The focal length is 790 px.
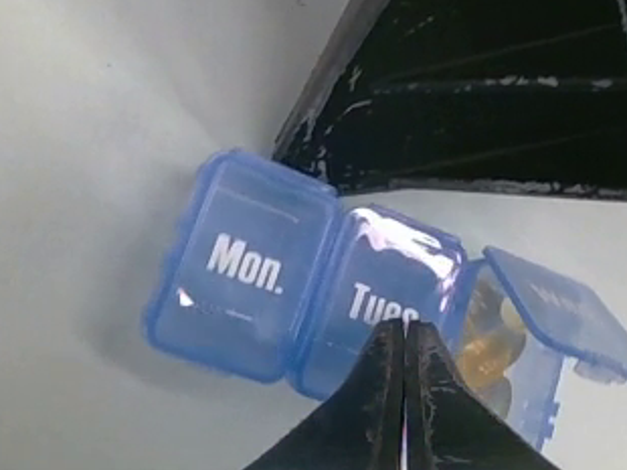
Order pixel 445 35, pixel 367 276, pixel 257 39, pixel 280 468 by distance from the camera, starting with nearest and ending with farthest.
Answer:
pixel 280 468
pixel 445 35
pixel 367 276
pixel 257 39

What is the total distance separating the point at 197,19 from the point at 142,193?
1.61 inches

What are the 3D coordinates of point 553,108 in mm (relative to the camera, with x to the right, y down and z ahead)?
(42, -22, 134)

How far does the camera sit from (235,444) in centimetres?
16.4

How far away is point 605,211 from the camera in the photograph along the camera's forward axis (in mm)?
197

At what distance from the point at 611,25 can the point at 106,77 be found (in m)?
0.103

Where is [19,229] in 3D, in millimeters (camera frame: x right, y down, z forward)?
(-56, -1, 160)

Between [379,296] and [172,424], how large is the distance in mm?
48

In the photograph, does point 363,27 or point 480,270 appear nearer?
point 363,27

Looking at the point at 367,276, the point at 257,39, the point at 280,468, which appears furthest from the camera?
the point at 257,39

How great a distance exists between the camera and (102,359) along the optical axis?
16.0cm

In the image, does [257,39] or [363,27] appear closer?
[363,27]

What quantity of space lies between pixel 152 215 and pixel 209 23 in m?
0.045

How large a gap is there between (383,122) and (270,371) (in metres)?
0.051

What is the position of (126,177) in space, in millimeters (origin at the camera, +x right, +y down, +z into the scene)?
(-38, -12, 167)

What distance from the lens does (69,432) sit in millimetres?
157

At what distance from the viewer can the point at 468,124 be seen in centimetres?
14.3

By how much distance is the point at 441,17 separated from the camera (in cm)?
12.8

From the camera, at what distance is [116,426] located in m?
0.159

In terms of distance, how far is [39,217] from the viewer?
162 mm

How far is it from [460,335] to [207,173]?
0.193 ft

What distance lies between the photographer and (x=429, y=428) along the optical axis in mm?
92

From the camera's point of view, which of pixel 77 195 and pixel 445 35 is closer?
pixel 445 35
